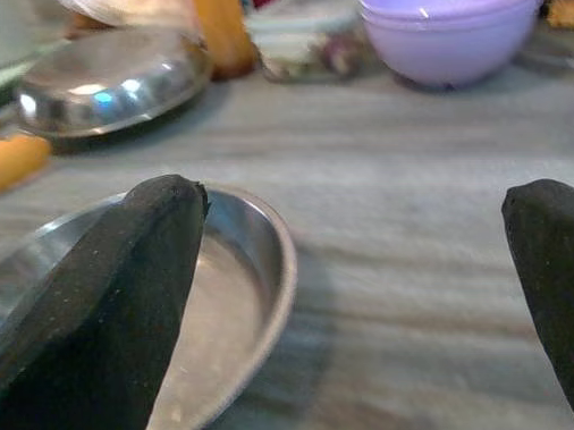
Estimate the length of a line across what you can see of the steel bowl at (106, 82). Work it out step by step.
True size ≈ 16.4 cm
Opposite edges: (17, 111), (204, 51)
Size in pixels = √((204 − 17)² + (111 − 51)²) = 196 px
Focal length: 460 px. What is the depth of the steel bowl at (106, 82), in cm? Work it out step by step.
Depth = focal length × true size / size in pixels = 460 × 16.4 / 196 = 38.5 cm
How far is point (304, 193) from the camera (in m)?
0.273
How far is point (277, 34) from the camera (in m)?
0.410
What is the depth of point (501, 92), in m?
0.341
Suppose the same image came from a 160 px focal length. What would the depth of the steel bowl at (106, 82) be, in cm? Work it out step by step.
Depth = focal length × true size / size in pixels = 160 × 16.4 / 196 = 13.4 cm
